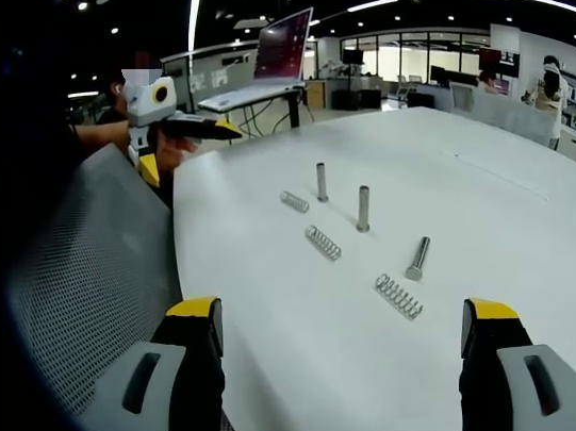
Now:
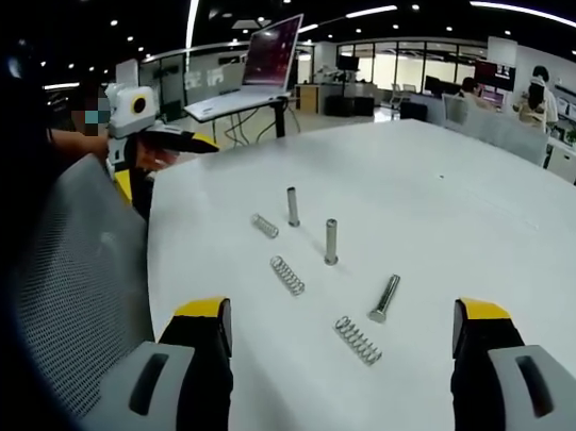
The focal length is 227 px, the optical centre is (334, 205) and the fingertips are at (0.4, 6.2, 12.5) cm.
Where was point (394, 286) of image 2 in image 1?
[426, 247]
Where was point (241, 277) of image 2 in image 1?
[275, 250]
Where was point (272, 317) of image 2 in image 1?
[311, 282]
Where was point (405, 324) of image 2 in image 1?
[439, 280]
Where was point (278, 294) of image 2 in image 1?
[315, 260]
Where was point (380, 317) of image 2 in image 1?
[417, 274]
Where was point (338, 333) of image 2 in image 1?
[377, 291]
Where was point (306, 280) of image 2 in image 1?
[341, 246]
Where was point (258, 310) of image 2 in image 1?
[296, 277]
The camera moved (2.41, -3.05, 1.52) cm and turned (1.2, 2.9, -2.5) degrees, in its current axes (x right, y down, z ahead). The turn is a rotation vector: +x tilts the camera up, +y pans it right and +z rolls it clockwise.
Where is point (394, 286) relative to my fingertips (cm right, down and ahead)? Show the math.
Same point in image 1: (426, 247)
Lens distortion: too large to triangulate
Depth by eye: about 22.5 cm
Right of the camera: about 6.4 cm
Down from the camera: about 8.6 cm
Offset = (right, down, depth) - fingertips = (6.4, 8.6, 22.5) - (0.4, 6.2, 12.5) = (6.0, 2.4, 10.0) cm
Is that point where the fingertips would close? no
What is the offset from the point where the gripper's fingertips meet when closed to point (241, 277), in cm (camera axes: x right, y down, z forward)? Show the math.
Same point in image 1: (275, 250)
Lens distortion: too large to triangulate
Depth by eye: about 23.9 cm
Right of the camera: about -10.9 cm
Down from the camera: about 8.3 cm
Offset = (right, down, depth) - fingertips = (-10.9, 8.3, 23.9) - (0.4, 6.2, 12.5) = (-11.3, 2.1, 11.4) cm
Is that point where the fingertips would close? no
